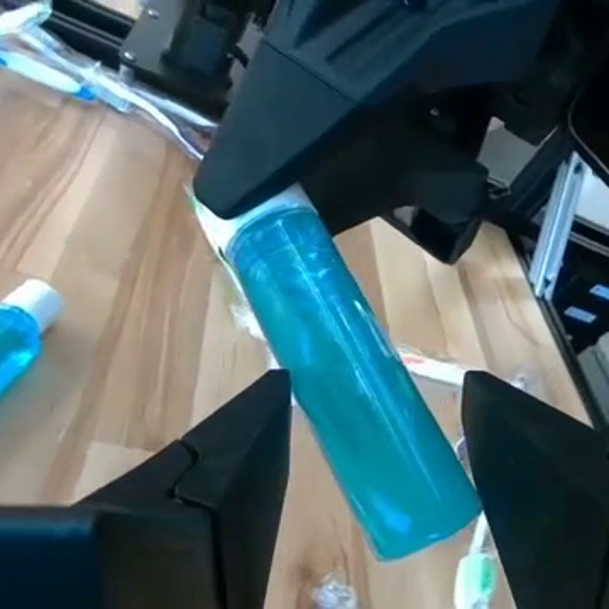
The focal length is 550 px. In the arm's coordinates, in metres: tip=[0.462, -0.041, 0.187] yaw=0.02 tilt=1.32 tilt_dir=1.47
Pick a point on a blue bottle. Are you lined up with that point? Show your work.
Blue bottle: pixel (345, 398)
Where the gripper would land, going straight down: (373, 408)
Gap right in the image ~ -0.005 m
Gap up in the image ~ 0.002 m
Image right, in the arm's axes = (cos(yaw), sin(yaw)) = (cos(0.02), sin(0.02)) = (1.000, 0.020)
Image up, in the arm's axes = (-sin(yaw), cos(yaw)) = (-0.020, 1.000)
Move = gap right * image right + gap up * image up = -0.005 * (1.000, 0.020) + 0.002 * (-0.020, 1.000) = (-0.005, 0.002) m
Goal = tip + move = (0.462, -0.041) + (-0.005, 0.002) = (0.457, -0.039) m
Distance to move = sqrt((-0.005)**2 + 0.002**2) = 0.005 m
Lined up (within 0.02 m)? 0.005 < 0.02, so yes
